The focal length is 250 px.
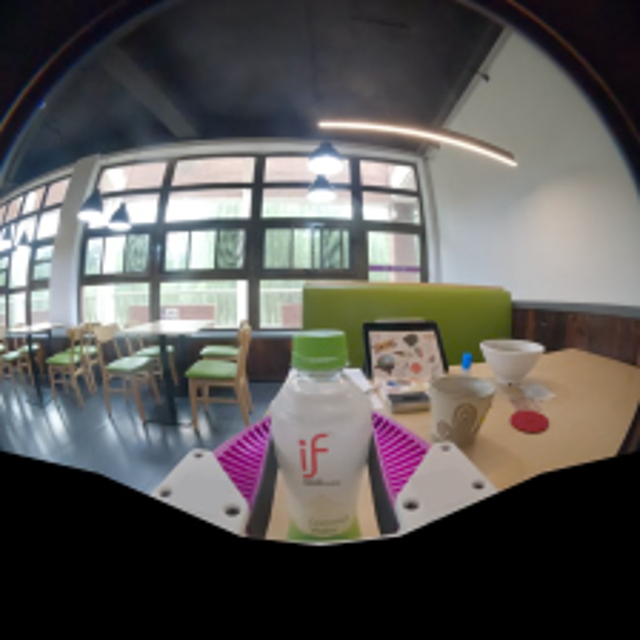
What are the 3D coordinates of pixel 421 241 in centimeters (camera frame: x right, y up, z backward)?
(143.4, 110.3, -323.3)

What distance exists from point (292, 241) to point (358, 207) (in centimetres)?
102.0

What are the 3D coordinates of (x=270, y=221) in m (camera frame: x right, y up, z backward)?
(-0.655, 1.269, -3.039)

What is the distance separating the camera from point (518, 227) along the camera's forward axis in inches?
54.24

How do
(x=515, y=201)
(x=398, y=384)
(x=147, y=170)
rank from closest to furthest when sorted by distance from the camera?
(x=398, y=384)
(x=515, y=201)
(x=147, y=170)

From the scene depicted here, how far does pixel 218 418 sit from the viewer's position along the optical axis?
2009 mm

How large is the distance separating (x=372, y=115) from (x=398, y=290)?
263.6 cm

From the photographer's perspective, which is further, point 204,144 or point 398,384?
point 204,144

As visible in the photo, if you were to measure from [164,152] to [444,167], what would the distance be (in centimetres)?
375.5

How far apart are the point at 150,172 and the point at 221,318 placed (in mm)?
2455

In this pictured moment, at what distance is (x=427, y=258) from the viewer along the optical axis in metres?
3.23

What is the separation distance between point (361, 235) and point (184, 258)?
2.36 m

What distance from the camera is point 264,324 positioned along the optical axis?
10.526ft

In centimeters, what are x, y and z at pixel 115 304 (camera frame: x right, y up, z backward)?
(-283.5, 20.4, -256.8)

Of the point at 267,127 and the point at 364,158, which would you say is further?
the point at 364,158

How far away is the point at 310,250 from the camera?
3.14 m

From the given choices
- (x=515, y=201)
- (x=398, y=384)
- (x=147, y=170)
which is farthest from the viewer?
(x=147, y=170)

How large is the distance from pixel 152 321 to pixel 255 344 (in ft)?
4.75

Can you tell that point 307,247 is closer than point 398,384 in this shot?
No

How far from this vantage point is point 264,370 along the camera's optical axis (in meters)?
2.96

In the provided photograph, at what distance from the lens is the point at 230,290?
3066mm

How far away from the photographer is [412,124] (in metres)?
0.91

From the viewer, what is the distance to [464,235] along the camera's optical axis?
2298 mm
